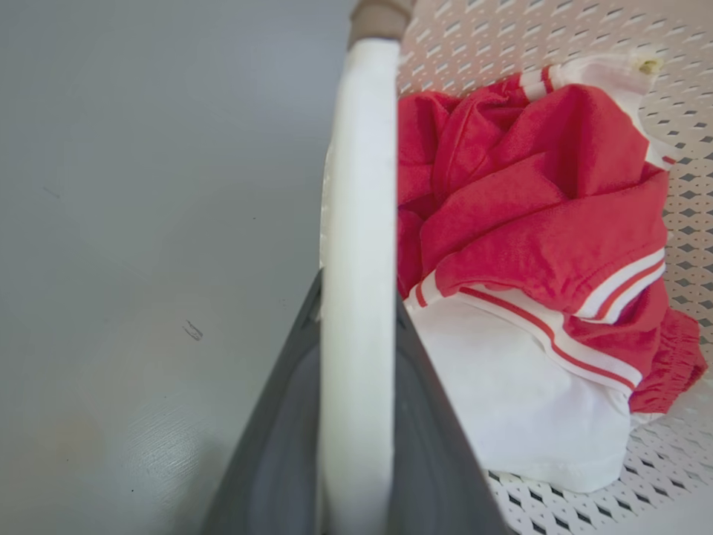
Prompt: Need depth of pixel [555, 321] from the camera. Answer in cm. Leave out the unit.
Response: 16.1

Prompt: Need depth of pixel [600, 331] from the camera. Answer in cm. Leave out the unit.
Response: 16.1

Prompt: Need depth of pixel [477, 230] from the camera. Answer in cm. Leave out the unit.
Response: 16.8

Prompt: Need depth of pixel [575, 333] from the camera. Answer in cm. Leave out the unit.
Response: 16.3

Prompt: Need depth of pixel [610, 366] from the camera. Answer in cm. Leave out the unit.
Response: 16.8

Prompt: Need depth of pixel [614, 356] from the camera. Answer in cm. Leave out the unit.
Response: 16.9

